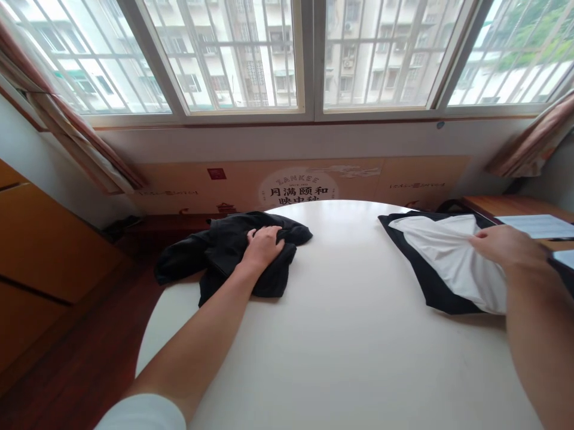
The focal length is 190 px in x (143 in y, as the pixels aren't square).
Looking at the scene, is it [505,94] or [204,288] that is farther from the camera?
[505,94]

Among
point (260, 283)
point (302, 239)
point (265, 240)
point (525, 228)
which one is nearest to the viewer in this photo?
point (260, 283)

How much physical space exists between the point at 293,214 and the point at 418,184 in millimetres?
1155

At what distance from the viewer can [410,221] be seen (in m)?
0.484

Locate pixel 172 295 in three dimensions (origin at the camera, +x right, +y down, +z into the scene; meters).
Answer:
(-0.222, 0.212, 0.398)

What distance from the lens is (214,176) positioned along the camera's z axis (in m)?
1.356

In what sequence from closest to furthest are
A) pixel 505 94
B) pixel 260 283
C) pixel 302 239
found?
pixel 260 283
pixel 302 239
pixel 505 94

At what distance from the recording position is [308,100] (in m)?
1.042

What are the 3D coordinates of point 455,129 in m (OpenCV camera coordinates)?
(1.022, -0.689, 1.065)

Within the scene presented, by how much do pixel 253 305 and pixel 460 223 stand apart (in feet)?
1.737

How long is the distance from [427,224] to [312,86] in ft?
3.592

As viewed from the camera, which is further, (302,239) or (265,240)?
(302,239)

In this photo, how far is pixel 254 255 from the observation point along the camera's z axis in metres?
0.400

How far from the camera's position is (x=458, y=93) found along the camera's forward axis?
4.223 feet

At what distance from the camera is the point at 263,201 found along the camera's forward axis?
4.889 ft

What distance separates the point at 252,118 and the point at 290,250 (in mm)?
1109

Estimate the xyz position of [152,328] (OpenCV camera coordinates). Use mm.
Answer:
(-226, 255, 345)

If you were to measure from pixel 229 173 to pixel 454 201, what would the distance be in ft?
5.265

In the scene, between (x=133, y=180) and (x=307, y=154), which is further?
(x=133, y=180)

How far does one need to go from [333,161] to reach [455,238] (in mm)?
1024

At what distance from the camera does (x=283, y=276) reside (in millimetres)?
405

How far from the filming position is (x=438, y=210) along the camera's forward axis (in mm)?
1370

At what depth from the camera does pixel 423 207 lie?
1.509 metres
